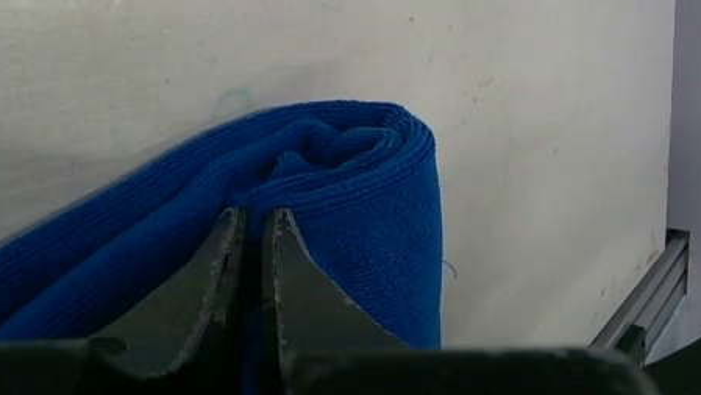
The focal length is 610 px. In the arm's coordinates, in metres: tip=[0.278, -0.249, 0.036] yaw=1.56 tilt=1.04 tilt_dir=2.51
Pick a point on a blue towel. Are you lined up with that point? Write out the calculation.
Blue towel: at (352, 166)
Going straight down, the gripper lands at: (224, 209)
Gap right in the picture ~ 0.028 m
Gap up in the picture ~ 0.011 m
Picture right, in the arm's axes = (cos(yaw), sin(yaw)) = (cos(1.56), sin(1.56)) = (0.011, 1.000)
Picture up, in the arm's axes = (-sin(yaw), cos(yaw)) = (-1.000, 0.011)
Move = gap right * picture right + gap up * picture up = 0.028 * (0.011, 1.000) + 0.011 * (-1.000, 0.011) = (-0.011, 0.028) m
New position = tip + move = (0.278, -0.249) + (-0.011, 0.028) = (0.267, -0.221) m
Length of the move = sqrt((-0.011)**2 + 0.028**2) = 0.030 m
Lined up (within 0.02 m)? 0.030 >= 0.02, so no
